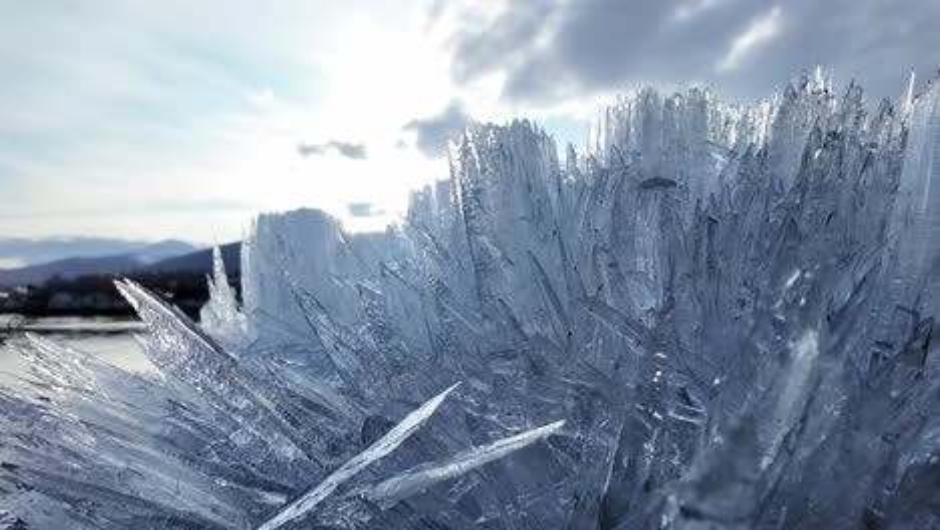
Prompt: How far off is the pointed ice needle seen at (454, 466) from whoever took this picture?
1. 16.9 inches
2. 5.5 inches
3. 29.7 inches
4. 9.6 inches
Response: 1

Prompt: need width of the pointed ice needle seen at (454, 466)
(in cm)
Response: 0.7 centimeters.

